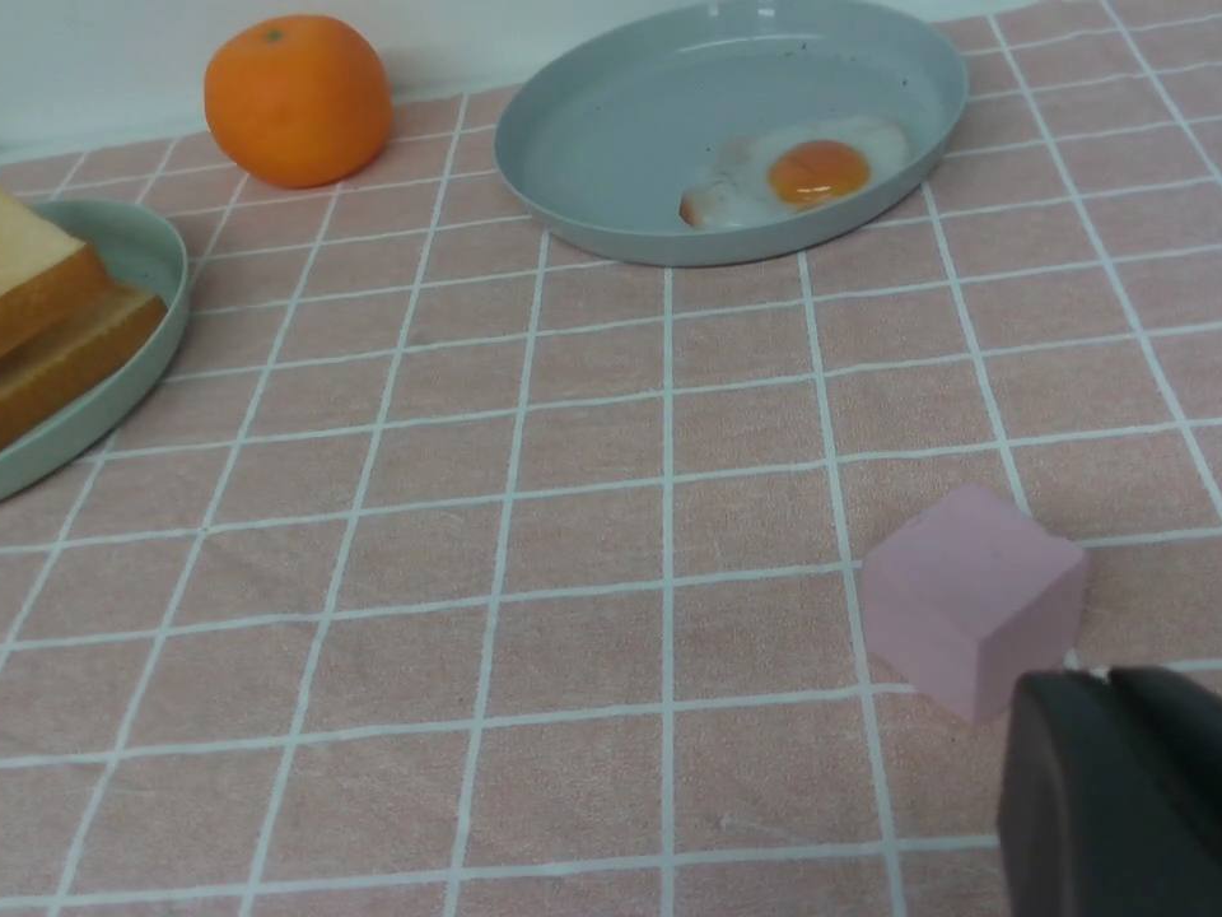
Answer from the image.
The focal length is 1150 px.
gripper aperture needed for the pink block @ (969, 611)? 1.9 inches
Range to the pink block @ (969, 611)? 9.6 inches
